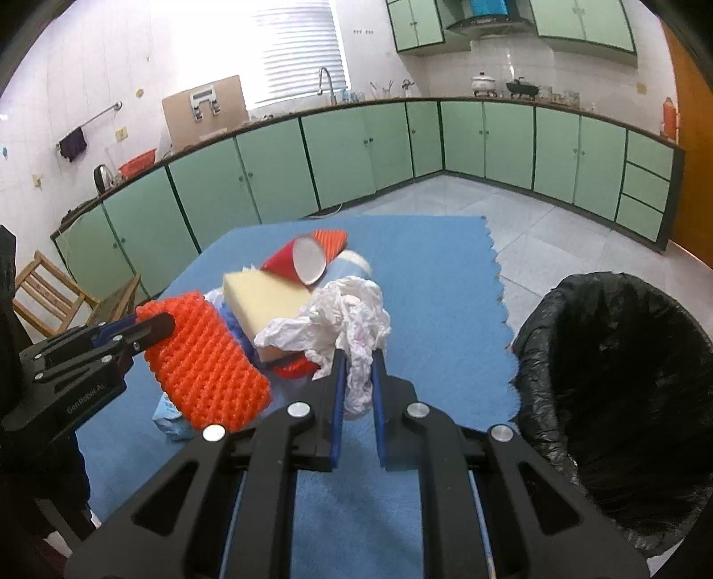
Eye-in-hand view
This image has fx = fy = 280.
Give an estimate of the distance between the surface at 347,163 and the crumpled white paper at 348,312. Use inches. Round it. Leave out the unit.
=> 74
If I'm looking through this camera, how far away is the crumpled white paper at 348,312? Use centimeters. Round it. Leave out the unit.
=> 13
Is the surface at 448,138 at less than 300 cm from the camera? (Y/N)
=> Y
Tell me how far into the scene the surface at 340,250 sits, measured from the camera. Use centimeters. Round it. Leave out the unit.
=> 42
